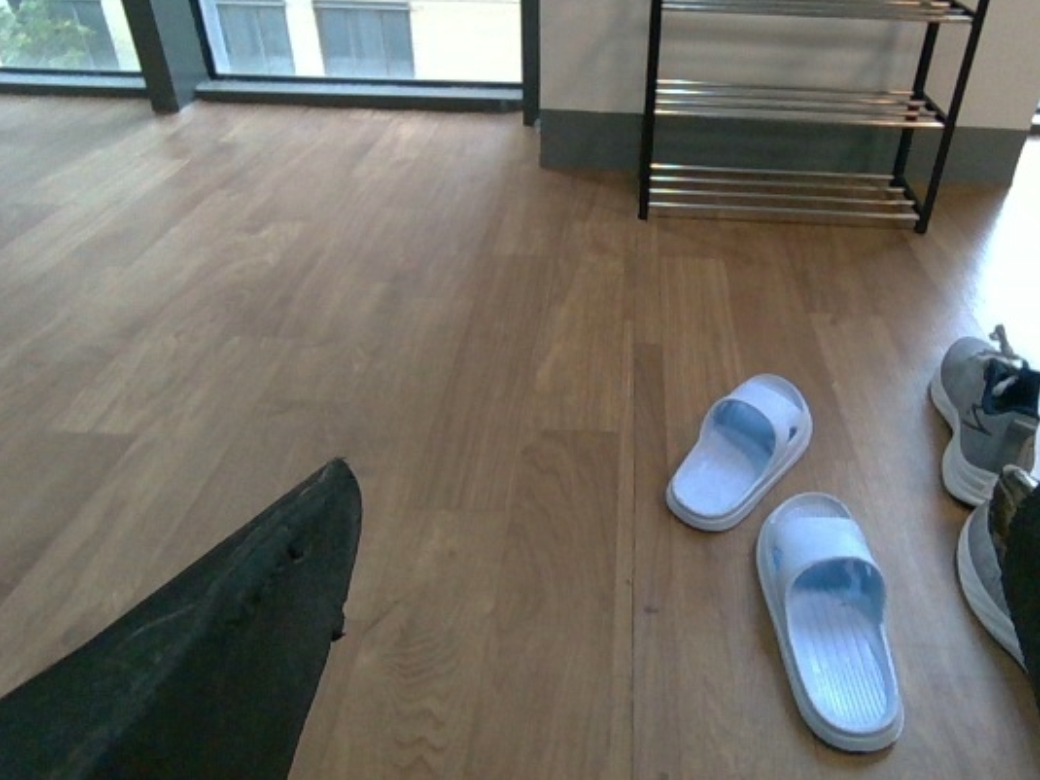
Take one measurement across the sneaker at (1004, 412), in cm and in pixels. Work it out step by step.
Real size ~ 9.5 cm
Edge pixels: (948, 421), (1036, 408)
Size in pixels = sqrt((1036 - 948)**2 + (421 - 408)**2) = 89 px
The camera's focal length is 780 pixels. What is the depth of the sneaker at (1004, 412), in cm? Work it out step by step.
Distance from the camera = focal length * real size / size in pixels = 780 * 9.5 / 89 = 83.3 cm
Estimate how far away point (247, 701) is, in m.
0.075
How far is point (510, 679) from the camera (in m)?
0.619
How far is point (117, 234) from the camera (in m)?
1.301
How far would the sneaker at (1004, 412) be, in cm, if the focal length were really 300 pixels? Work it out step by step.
Distance from the camera = focal length * real size / size in pixels = 300 * 9.5 / 89 = 32.0 cm
